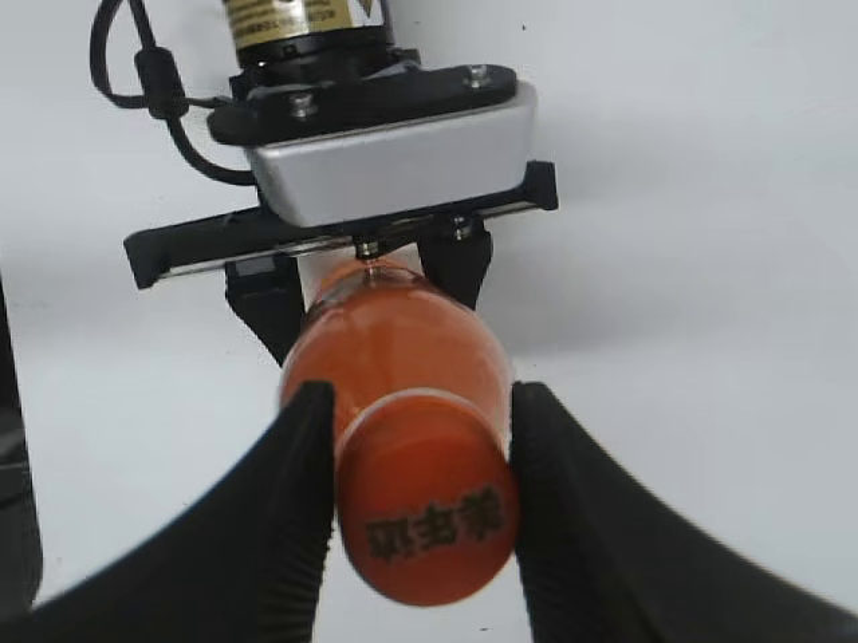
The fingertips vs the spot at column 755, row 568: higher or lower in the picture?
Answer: Higher
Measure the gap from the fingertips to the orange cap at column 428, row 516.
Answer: About 2.0cm
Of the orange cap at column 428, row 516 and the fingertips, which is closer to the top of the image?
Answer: The fingertips
